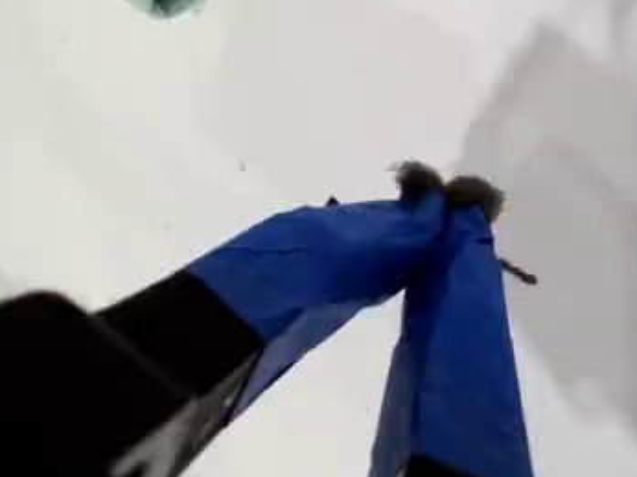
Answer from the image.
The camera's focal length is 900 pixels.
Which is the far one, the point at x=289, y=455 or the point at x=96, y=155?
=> The point at x=96, y=155.
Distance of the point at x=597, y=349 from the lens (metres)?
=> Approx. 0.197 m.
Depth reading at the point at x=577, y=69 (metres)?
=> Approx. 0.189 m.
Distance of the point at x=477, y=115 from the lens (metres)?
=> Approx. 0.210 m.
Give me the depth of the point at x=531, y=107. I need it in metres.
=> Approx. 0.199 m.
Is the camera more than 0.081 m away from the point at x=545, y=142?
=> Yes.
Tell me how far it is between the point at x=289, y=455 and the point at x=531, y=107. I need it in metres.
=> Approx. 0.149 m.
